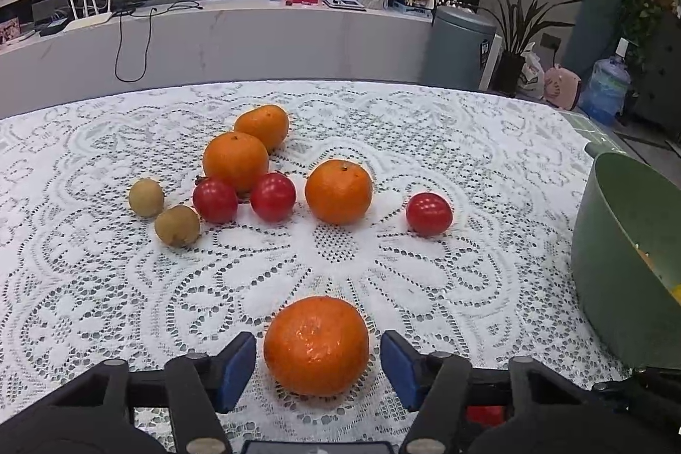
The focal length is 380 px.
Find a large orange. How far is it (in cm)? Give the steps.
Location: (316, 341)
Edges: (316, 296), (316, 395)
Size in the image = 395 - 296 = 99 px
Actual size ~ 4.4 cm
Distance from the camera = focal length * actual size / size in the image = 380 * 4.4 / 99 = 16.9 cm
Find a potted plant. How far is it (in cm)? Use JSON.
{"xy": [520, 24], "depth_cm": 142.4}
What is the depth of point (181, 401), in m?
0.08
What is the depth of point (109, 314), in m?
0.19
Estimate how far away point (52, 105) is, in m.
1.21
